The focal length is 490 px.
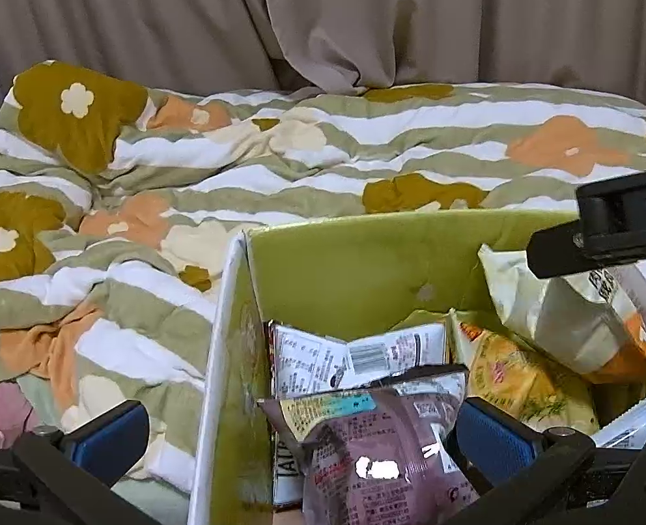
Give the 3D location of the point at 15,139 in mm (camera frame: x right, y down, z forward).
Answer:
(-678, -285, 898)

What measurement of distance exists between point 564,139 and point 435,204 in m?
0.390

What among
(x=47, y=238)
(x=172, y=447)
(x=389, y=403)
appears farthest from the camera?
(x=47, y=238)

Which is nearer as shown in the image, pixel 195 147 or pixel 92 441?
pixel 92 441

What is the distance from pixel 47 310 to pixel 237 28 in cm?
92.1

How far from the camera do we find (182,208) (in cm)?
88.4

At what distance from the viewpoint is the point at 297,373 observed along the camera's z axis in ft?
0.932

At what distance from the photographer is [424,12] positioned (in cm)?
111.6

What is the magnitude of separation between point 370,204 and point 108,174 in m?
0.548

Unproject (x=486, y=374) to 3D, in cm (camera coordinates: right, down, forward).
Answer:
(9.6, 6.5, 26.7)

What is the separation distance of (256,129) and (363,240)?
0.748 metres

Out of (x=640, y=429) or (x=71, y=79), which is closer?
(x=640, y=429)

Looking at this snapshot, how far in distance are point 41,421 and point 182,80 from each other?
1.068 metres

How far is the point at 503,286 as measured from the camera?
27.2cm

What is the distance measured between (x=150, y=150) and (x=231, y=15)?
49.9 cm

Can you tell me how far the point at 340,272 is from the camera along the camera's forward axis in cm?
31.6

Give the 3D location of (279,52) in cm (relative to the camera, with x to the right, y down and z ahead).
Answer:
(-11.3, -57.1, 122.7)

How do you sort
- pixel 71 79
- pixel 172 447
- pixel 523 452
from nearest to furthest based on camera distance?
1. pixel 523 452
2. pixel 172 447
3. pixel 71 79

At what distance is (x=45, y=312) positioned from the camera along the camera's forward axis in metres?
0.628

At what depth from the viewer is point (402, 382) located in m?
0.239

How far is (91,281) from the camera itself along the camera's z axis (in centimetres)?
67.0

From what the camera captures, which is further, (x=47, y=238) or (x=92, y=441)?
(x=47, y=238)

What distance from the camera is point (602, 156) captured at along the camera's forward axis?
898 mm
